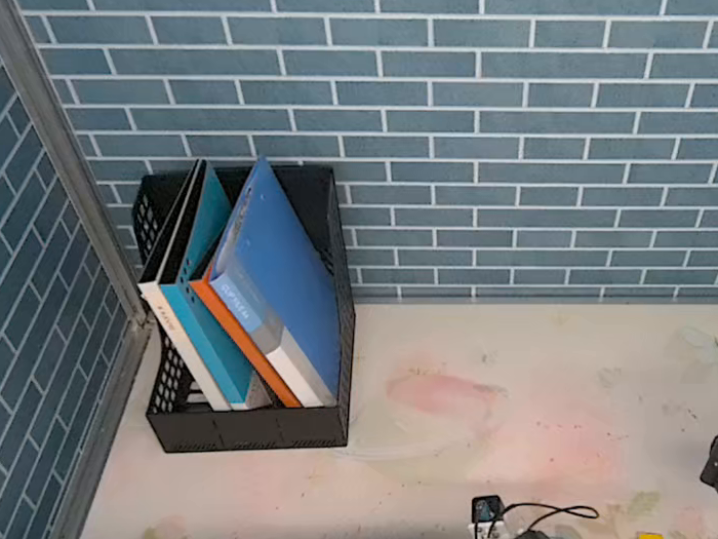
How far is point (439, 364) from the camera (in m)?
1.16
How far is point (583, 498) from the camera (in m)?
1.01
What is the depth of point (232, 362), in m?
0.94
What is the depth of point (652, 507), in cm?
100.3
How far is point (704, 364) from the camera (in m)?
1.17
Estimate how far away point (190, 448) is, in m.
1.04
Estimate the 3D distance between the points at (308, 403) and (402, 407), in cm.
16.1
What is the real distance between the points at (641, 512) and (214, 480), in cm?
58.2
